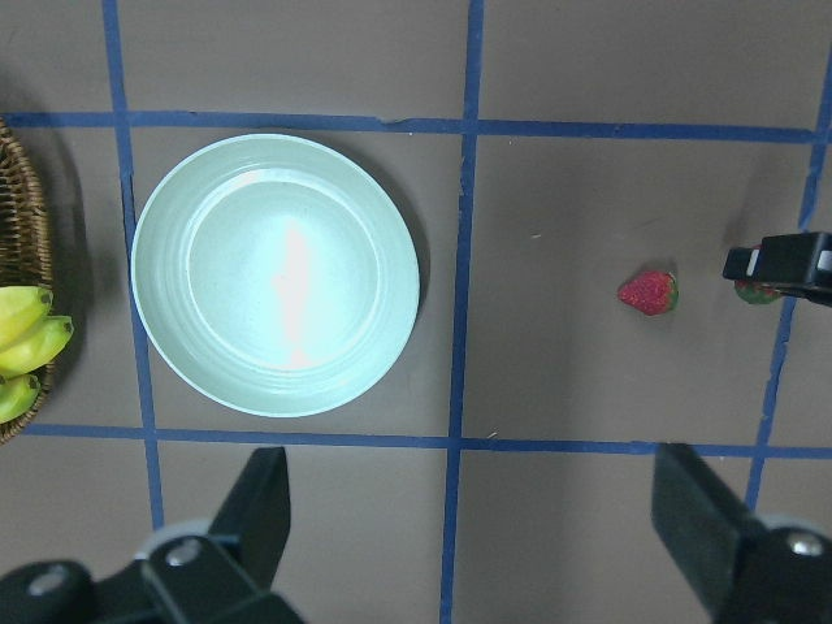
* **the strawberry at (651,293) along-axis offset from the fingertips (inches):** 10
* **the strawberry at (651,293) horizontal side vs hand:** right
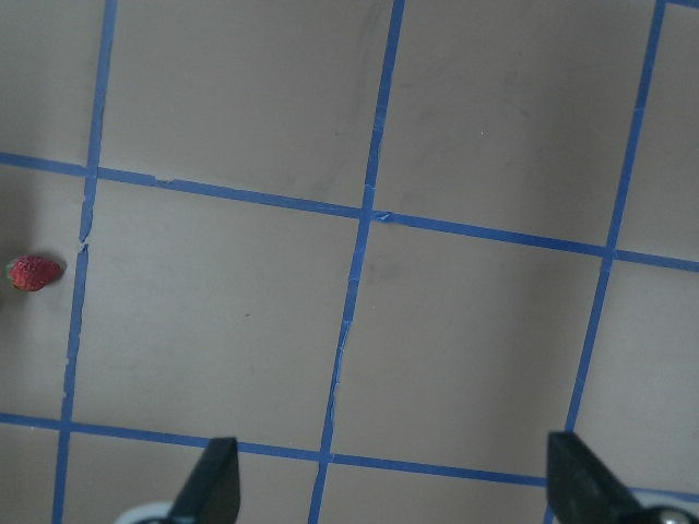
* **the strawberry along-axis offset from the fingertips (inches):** 10
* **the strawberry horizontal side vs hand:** left
